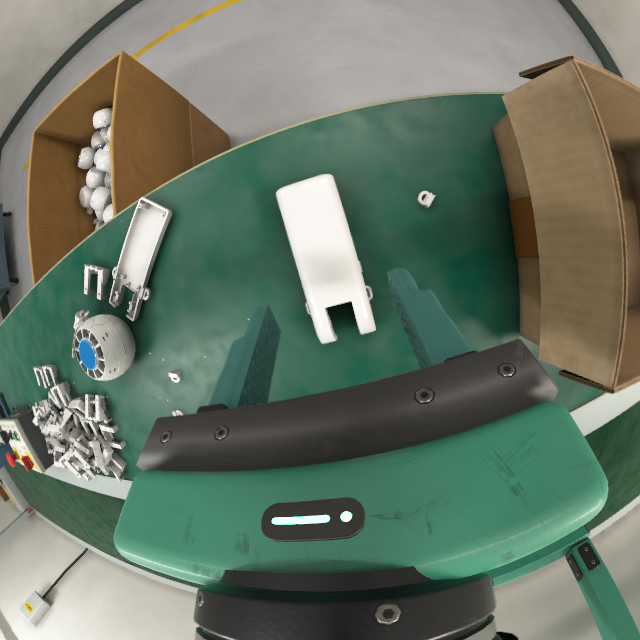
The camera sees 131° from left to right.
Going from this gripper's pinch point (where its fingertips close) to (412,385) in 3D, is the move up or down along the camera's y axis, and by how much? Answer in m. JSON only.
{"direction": "down", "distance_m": 0.024}

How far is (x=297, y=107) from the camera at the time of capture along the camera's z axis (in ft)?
2.73

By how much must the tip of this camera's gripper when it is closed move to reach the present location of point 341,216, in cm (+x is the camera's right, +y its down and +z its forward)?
(0.8, -6.1, 2.8)

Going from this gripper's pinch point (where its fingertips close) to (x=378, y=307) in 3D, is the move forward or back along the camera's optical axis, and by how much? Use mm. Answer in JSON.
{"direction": "forward", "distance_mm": 68}

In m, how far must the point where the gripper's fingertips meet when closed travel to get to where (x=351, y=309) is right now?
0.07

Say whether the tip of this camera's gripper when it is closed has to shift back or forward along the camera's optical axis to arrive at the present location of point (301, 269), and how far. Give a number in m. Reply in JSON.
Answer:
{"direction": "forward", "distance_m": 0.039}

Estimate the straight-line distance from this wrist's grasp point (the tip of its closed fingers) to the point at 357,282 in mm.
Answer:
44

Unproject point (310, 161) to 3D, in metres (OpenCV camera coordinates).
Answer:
(-0.008, -0.127, 0.200)

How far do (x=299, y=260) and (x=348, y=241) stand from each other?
0.04m

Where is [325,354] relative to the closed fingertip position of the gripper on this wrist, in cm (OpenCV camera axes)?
(-0.2, 3.9, 8.2)

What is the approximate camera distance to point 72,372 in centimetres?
29.0

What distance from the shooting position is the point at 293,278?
0.732 ft

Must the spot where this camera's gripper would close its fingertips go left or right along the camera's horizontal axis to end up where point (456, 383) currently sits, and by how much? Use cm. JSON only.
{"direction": "right", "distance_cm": 2.4}

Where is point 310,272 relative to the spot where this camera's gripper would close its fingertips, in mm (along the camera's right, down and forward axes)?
(-13, -23, 38)

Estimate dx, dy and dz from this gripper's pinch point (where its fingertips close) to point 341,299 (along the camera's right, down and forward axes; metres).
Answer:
(0.009, -0.005, 0.040)

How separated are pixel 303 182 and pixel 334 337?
0.11m

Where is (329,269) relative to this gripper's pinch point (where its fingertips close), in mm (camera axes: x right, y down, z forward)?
(0, -25, 36)

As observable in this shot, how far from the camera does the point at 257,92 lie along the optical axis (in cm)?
82.7

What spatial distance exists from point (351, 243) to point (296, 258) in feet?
0.13

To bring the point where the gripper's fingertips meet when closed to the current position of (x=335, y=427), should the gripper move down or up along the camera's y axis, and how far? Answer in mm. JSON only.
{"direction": "down", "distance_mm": 33}
